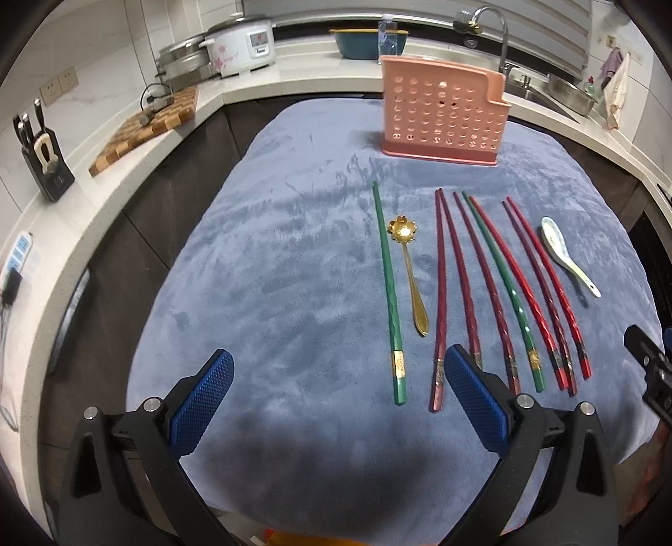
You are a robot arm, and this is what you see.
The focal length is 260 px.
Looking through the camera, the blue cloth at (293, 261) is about 23.6 centimeters away.
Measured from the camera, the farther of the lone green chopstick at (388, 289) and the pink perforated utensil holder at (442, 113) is the pink perforated utensil holder.
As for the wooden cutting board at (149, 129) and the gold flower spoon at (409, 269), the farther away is the wooden cutting board.
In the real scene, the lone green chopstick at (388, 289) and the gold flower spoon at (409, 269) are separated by 3.1 centimeters, point to point.
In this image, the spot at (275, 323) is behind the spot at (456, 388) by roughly 10.7 centimeters.
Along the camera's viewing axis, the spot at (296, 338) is 19.7 centimeters out.
